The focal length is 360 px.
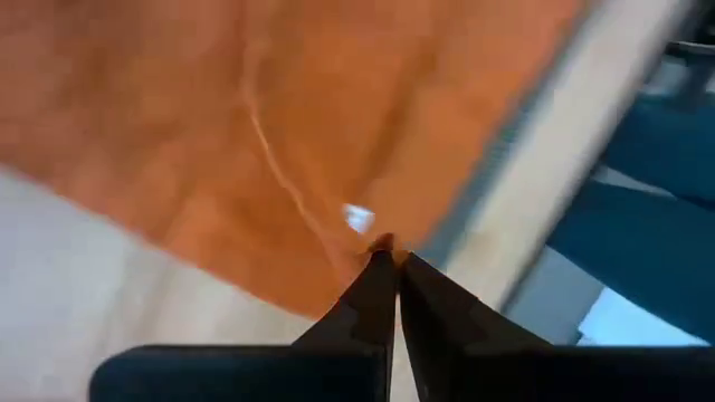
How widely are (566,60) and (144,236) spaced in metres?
0.264

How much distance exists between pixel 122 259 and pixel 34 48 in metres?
0.076

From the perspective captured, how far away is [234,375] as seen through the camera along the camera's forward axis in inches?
1.34

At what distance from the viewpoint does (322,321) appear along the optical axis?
0.208 feet

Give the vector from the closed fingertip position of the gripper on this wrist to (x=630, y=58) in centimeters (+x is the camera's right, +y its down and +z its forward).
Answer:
(19.8, -13.1, 16.5)

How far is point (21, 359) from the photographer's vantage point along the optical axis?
13.5cm

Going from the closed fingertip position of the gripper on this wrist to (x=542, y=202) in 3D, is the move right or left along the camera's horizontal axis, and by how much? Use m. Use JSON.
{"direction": "right", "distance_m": 0.141}

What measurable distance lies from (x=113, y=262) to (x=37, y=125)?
55 mm

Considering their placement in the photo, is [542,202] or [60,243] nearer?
[60,243]

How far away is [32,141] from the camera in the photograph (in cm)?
11.1

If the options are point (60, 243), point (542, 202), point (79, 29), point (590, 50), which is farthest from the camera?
point (542, 202)

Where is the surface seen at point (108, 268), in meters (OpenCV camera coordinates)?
(-0.097, 0.025, 0.139)

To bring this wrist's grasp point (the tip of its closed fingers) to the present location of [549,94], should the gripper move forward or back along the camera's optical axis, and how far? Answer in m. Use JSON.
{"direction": "forward", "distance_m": 0.131}

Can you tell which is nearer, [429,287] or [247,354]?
[247,354]

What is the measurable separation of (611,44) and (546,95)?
7.1cm

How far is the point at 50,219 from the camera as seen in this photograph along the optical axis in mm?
123

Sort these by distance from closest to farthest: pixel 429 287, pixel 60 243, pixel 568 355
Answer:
1. pixel 568 355
2. pixel 429 287
3. pixel 60 243

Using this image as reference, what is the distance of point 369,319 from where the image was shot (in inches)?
2.49

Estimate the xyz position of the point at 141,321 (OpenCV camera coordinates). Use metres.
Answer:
(-0.094, 0.050, 0.154)

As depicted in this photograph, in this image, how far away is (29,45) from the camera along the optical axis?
102mm

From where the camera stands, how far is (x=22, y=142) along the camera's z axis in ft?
0.360

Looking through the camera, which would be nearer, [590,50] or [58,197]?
[58,197]

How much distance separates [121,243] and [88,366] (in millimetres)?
59

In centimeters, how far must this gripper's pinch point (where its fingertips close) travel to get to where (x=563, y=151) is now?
23.6

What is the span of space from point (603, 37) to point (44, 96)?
311 mm

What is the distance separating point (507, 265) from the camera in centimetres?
31.1

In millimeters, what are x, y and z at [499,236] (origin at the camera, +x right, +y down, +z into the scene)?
(110, 25, 283)
